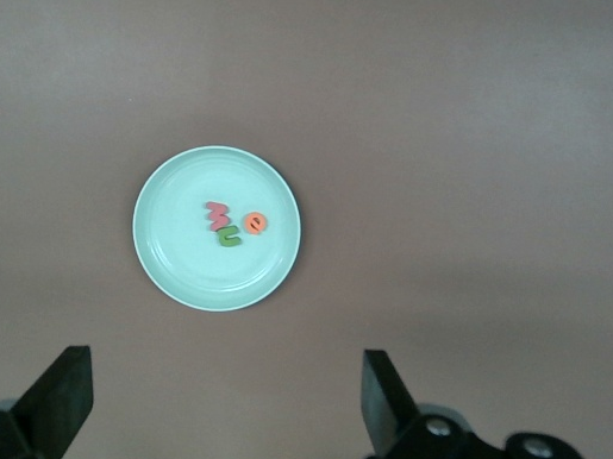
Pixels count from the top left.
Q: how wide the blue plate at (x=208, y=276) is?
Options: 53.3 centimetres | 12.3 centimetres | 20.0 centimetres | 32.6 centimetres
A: 20.0 centimetres
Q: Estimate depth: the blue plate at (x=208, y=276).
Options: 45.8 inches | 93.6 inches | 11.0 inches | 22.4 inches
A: 22.4 inches
